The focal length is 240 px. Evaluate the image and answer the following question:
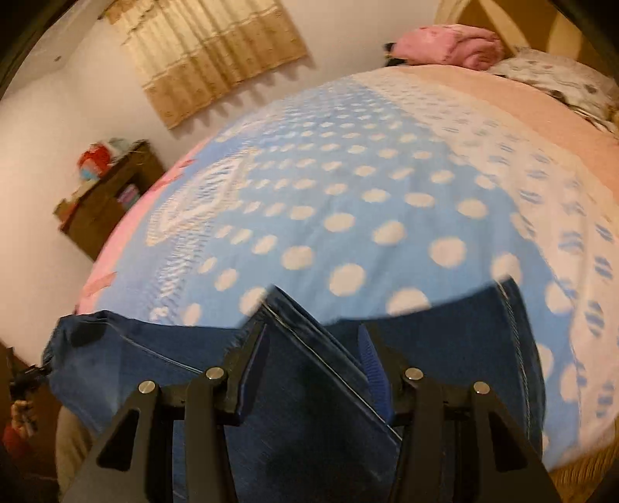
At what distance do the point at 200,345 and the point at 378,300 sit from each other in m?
0.170

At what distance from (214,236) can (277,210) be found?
0.368 ft

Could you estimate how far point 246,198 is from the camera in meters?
0.386

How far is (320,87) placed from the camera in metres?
1.036

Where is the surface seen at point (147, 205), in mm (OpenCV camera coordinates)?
(-558, -204, 650)

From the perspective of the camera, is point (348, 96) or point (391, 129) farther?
point (348, 96)

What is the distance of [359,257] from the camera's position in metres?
0.211

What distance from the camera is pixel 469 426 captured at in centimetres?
4.9

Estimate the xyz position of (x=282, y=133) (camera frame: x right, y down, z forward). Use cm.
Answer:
(-7.7, -36.2, 57.5)

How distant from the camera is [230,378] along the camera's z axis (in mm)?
73

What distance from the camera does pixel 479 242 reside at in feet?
0.548

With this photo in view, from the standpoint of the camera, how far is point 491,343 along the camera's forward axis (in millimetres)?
120

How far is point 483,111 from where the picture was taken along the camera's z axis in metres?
0.315

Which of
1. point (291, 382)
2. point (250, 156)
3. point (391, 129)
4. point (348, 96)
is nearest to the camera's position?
point (291, 382)

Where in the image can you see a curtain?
[209, 50]

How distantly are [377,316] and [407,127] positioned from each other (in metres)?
0.369

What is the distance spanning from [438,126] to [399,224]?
279 mm

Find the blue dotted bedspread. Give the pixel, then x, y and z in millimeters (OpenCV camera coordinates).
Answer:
(348, 194), at (46, -87, 280)

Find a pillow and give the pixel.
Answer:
(553, 81)

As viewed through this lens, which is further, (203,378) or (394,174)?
(394,174)

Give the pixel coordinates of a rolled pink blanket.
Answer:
[449, 45]
